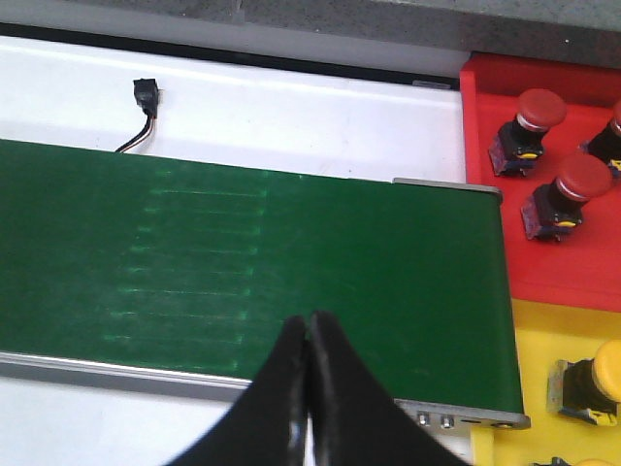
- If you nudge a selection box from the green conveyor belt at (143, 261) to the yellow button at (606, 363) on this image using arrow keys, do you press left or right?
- right
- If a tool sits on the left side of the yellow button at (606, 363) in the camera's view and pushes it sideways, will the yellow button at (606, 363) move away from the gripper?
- yes
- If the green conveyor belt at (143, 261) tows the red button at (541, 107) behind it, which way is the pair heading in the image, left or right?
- left
